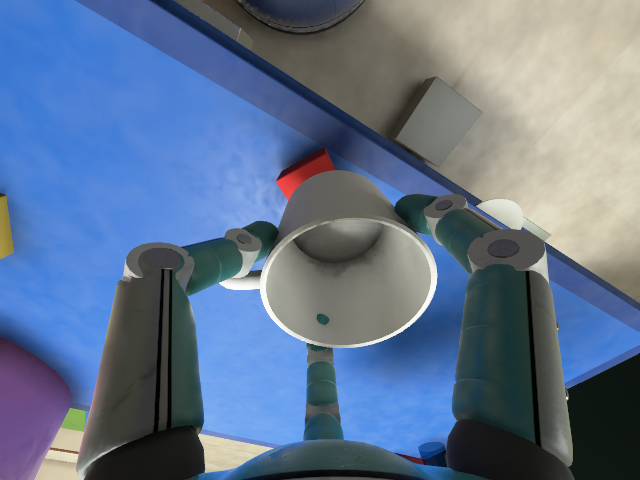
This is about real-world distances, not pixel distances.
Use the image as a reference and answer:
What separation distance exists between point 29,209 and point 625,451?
5.983 feet

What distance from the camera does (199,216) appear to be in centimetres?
30.2

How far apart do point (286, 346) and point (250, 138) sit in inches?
14.53

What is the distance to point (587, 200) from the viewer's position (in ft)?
3.556

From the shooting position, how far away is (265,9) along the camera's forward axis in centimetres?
62.5

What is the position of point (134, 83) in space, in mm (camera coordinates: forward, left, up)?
(229, 186, 157)

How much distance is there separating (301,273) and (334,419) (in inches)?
3.79

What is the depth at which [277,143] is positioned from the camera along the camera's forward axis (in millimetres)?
258

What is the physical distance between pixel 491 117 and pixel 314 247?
1.095 metres

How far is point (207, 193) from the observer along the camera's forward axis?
0.286 meters

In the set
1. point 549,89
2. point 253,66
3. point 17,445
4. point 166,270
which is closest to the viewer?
point 166,270

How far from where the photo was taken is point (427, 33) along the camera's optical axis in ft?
2.542

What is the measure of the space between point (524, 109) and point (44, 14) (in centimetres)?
128.8

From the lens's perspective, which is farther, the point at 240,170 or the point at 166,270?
the point at 240,170

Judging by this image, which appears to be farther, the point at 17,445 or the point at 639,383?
the point at 639,383

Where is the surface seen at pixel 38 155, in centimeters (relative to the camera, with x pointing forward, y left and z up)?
(26.2, 32.3, 9.7)

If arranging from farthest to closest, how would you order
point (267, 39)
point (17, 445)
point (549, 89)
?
point (549, 89) → point (267, 39) → point (17, 445)

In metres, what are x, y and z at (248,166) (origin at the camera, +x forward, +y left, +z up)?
(0.270, 0.085, 0.087)

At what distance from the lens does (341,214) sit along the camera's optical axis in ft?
0.320

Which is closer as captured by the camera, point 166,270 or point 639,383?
point 166,270

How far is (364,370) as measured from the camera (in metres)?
0.484

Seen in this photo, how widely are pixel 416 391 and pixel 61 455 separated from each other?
3117 millimetres

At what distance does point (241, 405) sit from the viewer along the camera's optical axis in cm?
55.2
